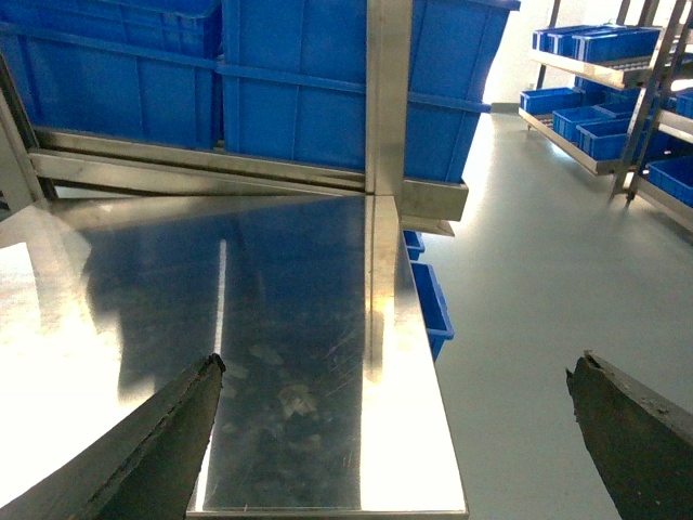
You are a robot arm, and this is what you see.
The range from the camera to the surface at (246, 445) is 32 cm.
The range from the camera to the surface at (436, 74) is 74 cm.
The range from the camera to the surface at (240, 37) is 70 cm.
The range from the camera to the surface at (206, 41) is 76 cm.
The range from the camera to the surface at (373, 106) is 68 cm.
The range from the camera to the surface at (253, 87) is 74 cm.
Taking depth into account, the surface at (157, 497) and the surface at (206, 41) are 85 cm apart.
The estimated distance from the surface at (246, 445) to the surface at (373, 106) is 54 cm.
